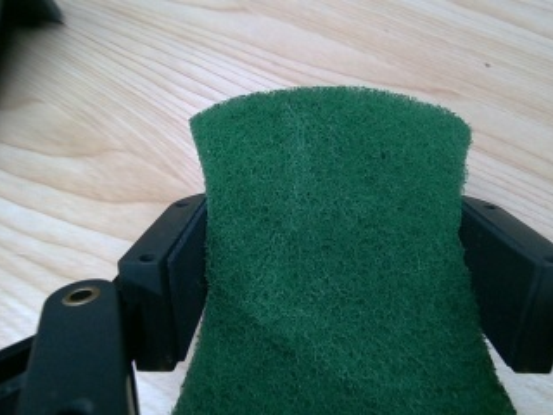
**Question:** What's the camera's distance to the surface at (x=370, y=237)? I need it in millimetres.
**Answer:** 76 millimetres

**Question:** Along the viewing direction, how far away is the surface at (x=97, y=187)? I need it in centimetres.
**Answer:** 15.7 centimetres

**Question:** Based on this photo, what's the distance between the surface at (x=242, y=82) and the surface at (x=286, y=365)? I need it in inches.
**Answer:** 5.4 inches

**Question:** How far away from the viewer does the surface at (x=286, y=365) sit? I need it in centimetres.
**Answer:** 7.1 centimetres

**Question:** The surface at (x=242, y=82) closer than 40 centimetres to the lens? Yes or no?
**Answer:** yes

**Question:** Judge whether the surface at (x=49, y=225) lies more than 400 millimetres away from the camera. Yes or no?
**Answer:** no

